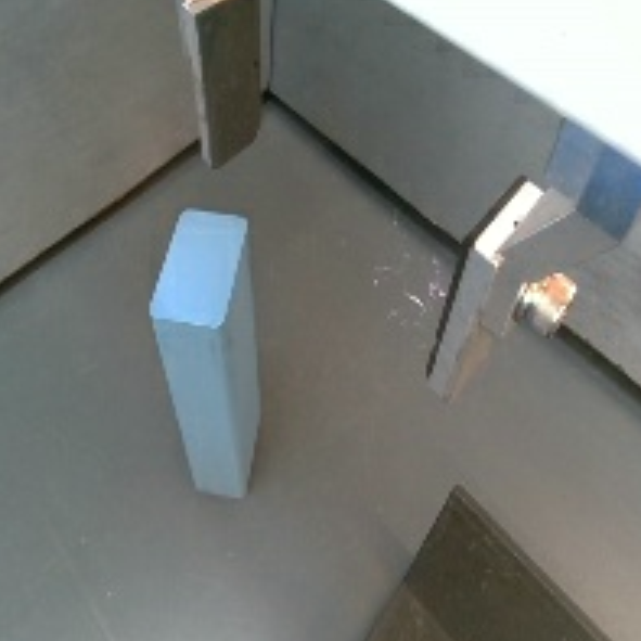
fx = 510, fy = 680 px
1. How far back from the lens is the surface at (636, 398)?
28.0 cm
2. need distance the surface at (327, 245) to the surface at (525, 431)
14.2 cm
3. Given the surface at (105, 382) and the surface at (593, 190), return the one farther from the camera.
The surface at (105, 382)
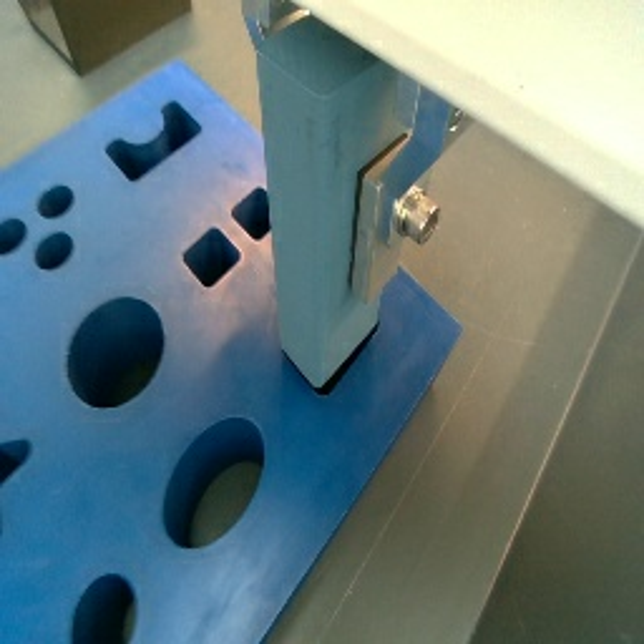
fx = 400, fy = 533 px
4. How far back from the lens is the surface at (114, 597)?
15.4 cm
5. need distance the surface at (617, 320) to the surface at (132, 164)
31.7 cm
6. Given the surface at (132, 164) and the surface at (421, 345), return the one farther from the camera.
The surface at (132, 164)
